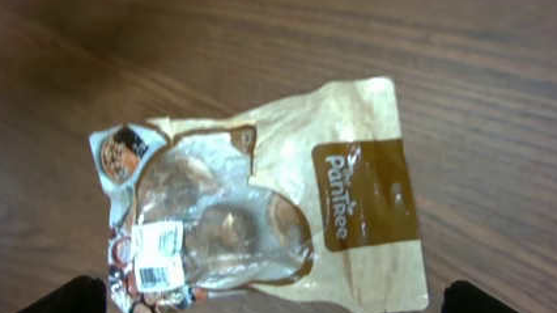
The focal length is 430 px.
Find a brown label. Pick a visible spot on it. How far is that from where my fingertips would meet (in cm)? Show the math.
Where the fingertips would meet: at (275, 301), depth ≈ 9.5 cm
Brown label: at (368, 207), depth ≈ 28.4 cm
Forward = object depth − fingertip depth = 28.4 − 9.5 = 18.9 cm
Right of the fingertips ≈ 6.2 cm
Down from the fingertips ≈ 0.7 cm
Distance = √(forward² + right² + down²) = √(18.9² + 6.2² + 0.7²) = 19.9 cm
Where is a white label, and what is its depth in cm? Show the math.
Position in the image: (158, 236)
Opposite edges: (157, 223), (159, 291)
Size in pixels = √((159 − 157)² + (291 − 223)²) = 68 px
Actual size ≈ 4.8 cm
Depth = focal length × actual size / size in pixels = 430 × 4.8 / 68 = 30.4 cm
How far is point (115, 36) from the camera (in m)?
0.36
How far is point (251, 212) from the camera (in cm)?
29.4
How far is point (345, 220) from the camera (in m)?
0.28
